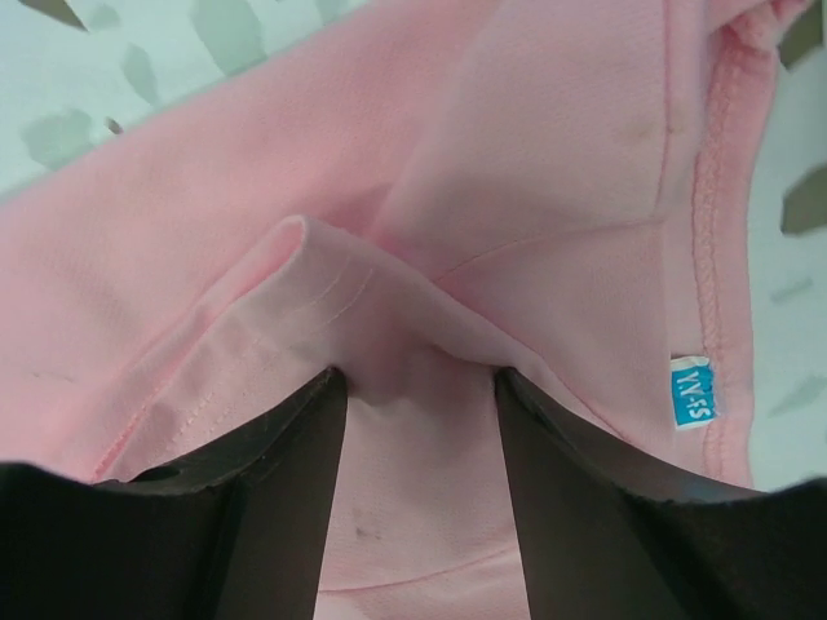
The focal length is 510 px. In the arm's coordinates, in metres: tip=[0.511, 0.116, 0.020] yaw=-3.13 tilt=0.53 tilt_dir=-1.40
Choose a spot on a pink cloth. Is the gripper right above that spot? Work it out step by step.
Pink cloth: pixel (460, 187)
Where the gripper would land: (419, 379)
Offset right in the picture ≈ 0.011 m
Offset up in the picture ≈ 0.055 m
Picture right, in the arm's axes = (cos(yaw), sin(yaw)) = (cos(-3.13), sin(-3.13)) = (-1.000, -0.012)
Picture up, in the arm's axes = (-sin(yaw), cos(yaw)) = (0.012, -1.000)
Move = offset right · picture right + offset up · picture up = 0.011 · (-1.000, -0.012) + 0.055 · (0.012, -1.000) = (-0.010, -0.055) m
New position = tip + move = (0.511, 0.116) + (-0.010, -0.055) = (0.501, 0.061) m
Distance to move = √((-0.010)² + (-0.055)²) = 0.056 m
Lined up (within 0.02 m)? 0.056 ≥ 0.02, so no
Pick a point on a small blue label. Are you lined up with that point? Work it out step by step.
Small blue label: pixel (693, 377)
Where the gripper would land: (419, 379)
Offset right in the picture ≈ 0.079 m
Offset up in the picture ≈ 0.003 m
Picture right, in the arm's axes = (cos(yaw), sin(yaw)) = (cos(-3.13), sin(-3.13)) = (-1.000, -0.012)
Picture up, in the arm's axes = (-sin(yaw), cos(yaw)) = (0.012, -1.000)
Move = offset right · picture right + offset up · picture up = 0.079 · (-1.000, -0.012) + 0.003 · (0.012, -1.000) = (-0.079, -0.004) m
New position = tip + move = (0.511, 0.116) + (-0.079, -0.004) = (0.432, 0.112) m
Distance to move = √((-0.079)² + (-0.004)²) = 0.079 m
Lined up (within 0.02 m)? 0.079 ≥ 0.02, so no
